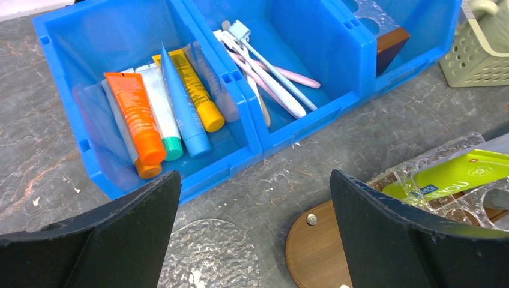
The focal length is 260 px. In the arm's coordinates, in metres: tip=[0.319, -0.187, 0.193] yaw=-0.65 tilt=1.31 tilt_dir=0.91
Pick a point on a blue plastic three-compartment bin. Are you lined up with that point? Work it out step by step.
Blue plastic three-compartment bin: at (210, 174)
Where the gripper would land if lowered straight down: (252, 222)
Error right in the picture ≈ -0.046 m
Error up in the picture ≈ 0.042 m
Picture right, in the arm's axes = (cos(yaw), sin(yaw)) = (cos(-0.65), sin(-0.65)) = (0.796, -0.605)
Picture up, in the arm's axes = (-sin(yaw), cos(yaw)) = (0.605, 0.796)
Move = error right × picture right + error up × picture up = -0.046 × (0.796, -0.605) + 0.042 × (0.605, 0.796) = (-0.011, 0.061) m
Target = tip + move = (0.319, -0.187) + (-0.011, 0.061) = (0.308, -0.126) m
Length of the move = √((-0.011)² + 0.061²) = 0.062 m
Lined up (within 0.02 m)? 0.062 ≥ 0.02, so no
